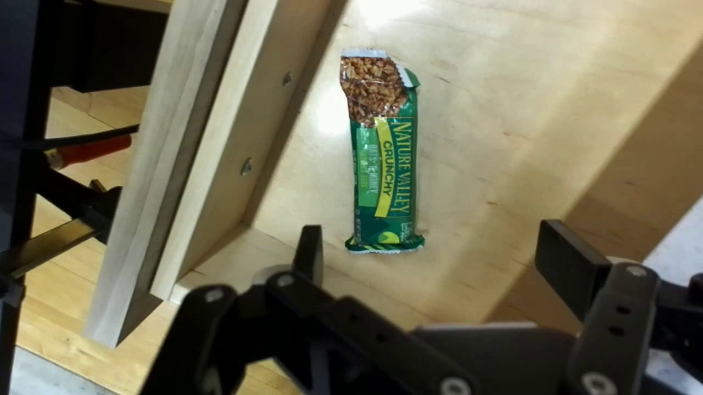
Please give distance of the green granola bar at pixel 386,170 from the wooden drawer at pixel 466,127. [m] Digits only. 0.060
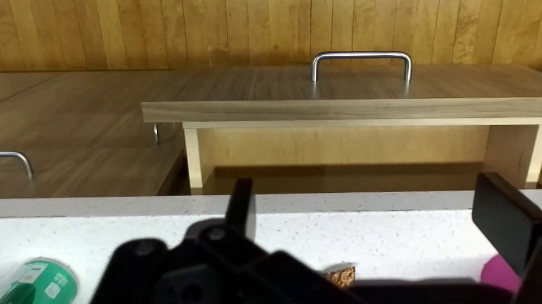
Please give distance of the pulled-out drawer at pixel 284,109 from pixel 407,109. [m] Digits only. 0.114
